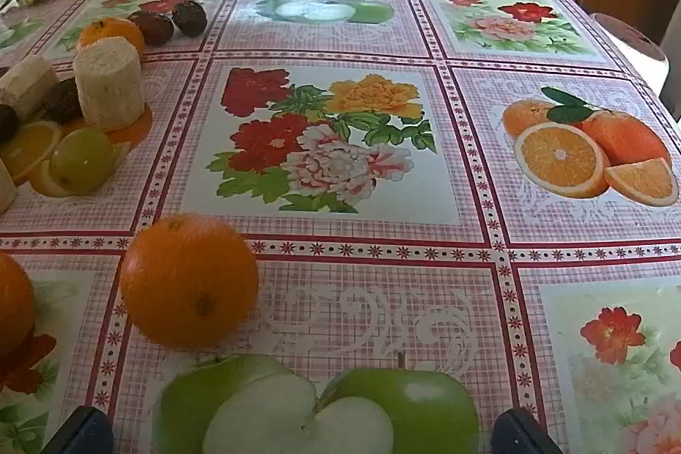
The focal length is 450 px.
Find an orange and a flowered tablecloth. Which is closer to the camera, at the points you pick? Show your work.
Orange: pixel (190, 281), depth ≈ 10.5 cm
Flowered tablecloth: pixel (522, 248), depth ≈ 13.8 cm
Comparison: 10.5 < 13.8
Closer: orange
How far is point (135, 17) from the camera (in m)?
0.201
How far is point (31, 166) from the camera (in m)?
0.166
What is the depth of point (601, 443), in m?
0.101
